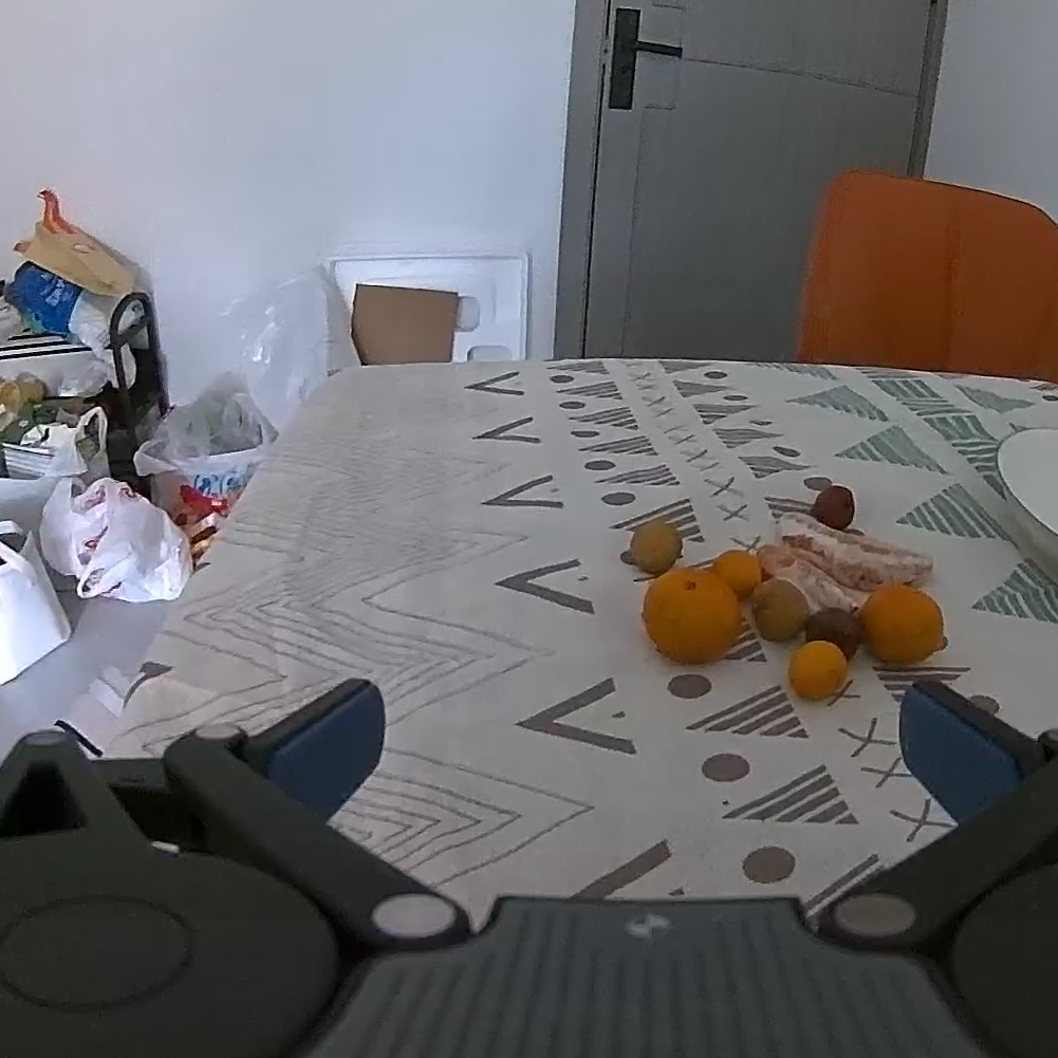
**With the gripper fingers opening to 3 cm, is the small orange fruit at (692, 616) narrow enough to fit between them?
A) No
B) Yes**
A

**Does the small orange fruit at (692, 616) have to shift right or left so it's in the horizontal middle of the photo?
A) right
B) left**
B

